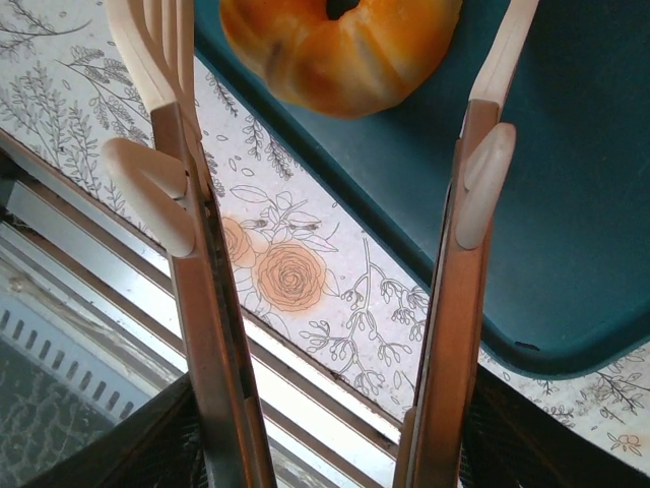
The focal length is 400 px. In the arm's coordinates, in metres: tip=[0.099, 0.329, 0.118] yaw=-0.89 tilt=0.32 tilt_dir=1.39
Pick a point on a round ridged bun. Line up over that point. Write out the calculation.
Round ridged bun: pixel (340, 51)
Going straight down, the gripper lands at: (377, 263)
Error right in the picture ≈ -0.008 m
Error up in the picture ≈ 0.086 m
Picture right, in the arm's axes = (cos(yaw), sin(yaw)) = (cos(-0.89), sin(-0.89)) = (0.629, -0.777)
Picture up, in the arm's axes = (-sin(yaw), cos(yaw)) = (0.777, 0.629)
Move = error right · picture right + error up · picture up = -0.008 · (0.629, -0.777) + 0.086 · (0.777, 0.629) = (0.062, 0.060) m
Target = tip + move = (0.099, 0.329) + (0.062, 0.060) = (0.161, 0.389) m
Length of the move = √(0.062² + 0.060²) = 0.086 m
Already lined up (within 0.02 m)? 0.086 ≥ 0.02, so no
